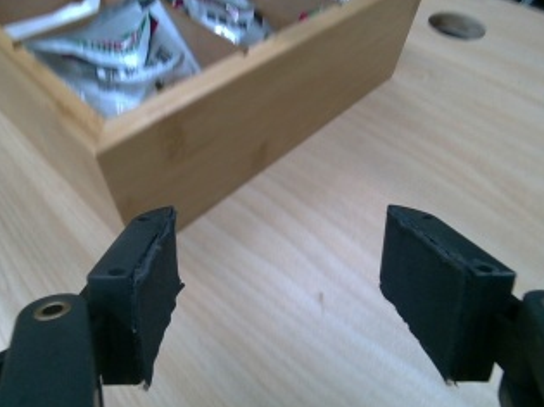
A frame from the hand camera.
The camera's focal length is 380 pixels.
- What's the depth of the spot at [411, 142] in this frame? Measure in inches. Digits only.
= 9.7
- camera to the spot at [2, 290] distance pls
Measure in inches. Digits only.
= 6.5
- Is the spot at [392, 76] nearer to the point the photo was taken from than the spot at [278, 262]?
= no
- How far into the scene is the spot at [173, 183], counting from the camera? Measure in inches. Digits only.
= 6.4
